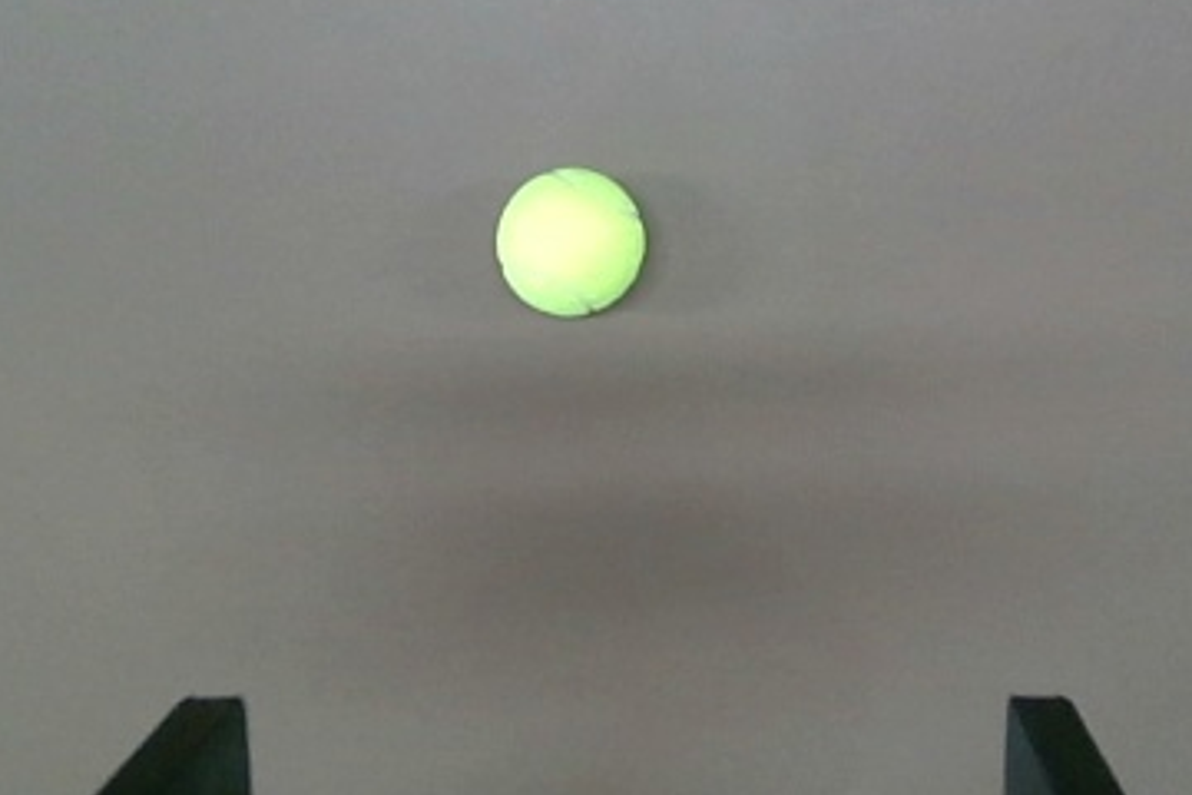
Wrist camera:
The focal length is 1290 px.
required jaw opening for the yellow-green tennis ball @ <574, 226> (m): 0.065
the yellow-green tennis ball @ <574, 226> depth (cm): 56.2
